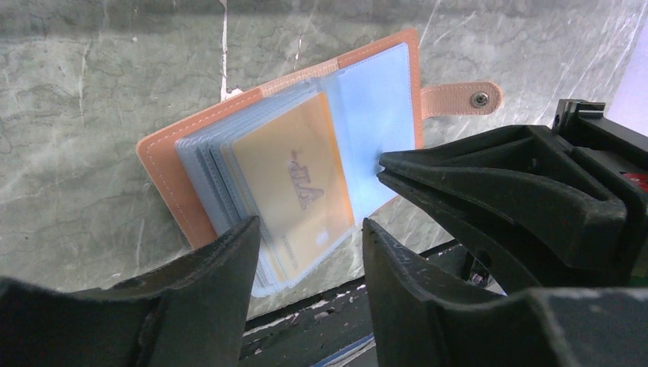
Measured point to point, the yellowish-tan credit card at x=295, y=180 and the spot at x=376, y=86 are 2.8 inches apart.
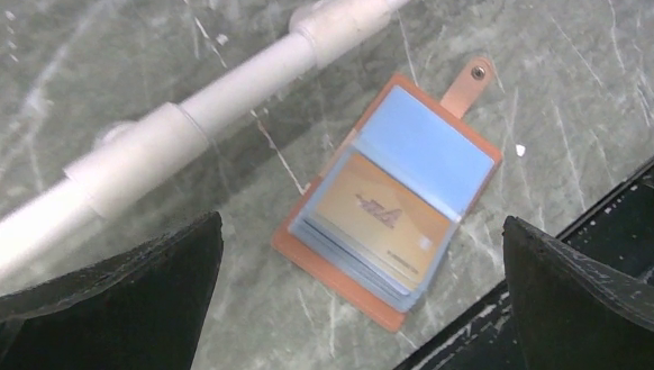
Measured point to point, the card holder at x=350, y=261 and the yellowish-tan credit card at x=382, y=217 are 1.5 inches apart.
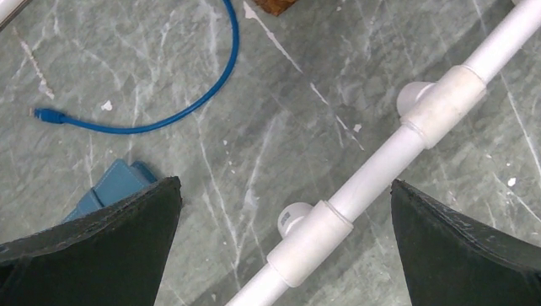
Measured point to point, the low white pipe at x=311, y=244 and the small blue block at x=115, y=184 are 7.6 inches apart.
